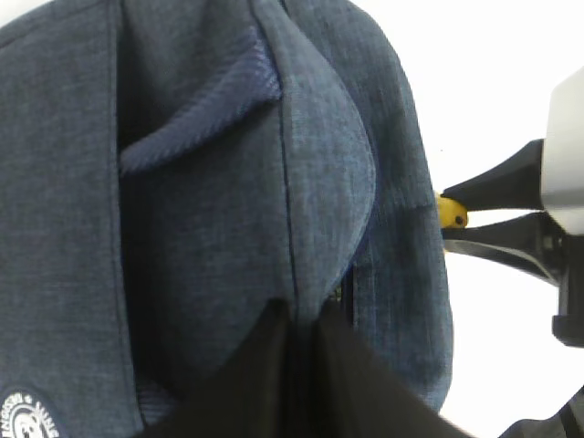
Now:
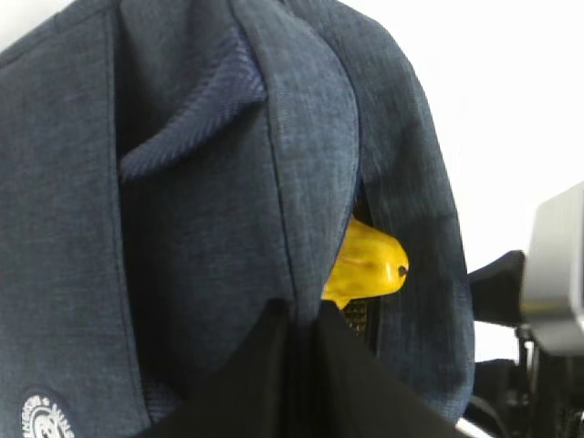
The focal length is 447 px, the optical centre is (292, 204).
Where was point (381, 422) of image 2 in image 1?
on the gripper
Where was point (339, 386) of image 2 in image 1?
on the gripper
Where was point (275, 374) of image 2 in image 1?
on the gripper
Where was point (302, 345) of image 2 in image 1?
on the gripper
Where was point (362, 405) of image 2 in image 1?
on the gripper
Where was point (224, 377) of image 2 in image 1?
on the gripper
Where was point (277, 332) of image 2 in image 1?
on the gripper
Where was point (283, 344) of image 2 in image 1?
on the gripper
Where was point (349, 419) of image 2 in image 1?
on the gripper
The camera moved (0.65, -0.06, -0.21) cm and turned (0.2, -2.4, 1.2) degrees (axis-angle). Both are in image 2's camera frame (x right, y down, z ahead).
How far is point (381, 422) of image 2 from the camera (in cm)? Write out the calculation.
In image 1: it moves with the camera, so can't triangulate
Estimated depth ≈ 6.6 cm
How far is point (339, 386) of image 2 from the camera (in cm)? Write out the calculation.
In image 1: it moves with the camera, so can't triangulate
Estimated depth ≈ 7.7 cm
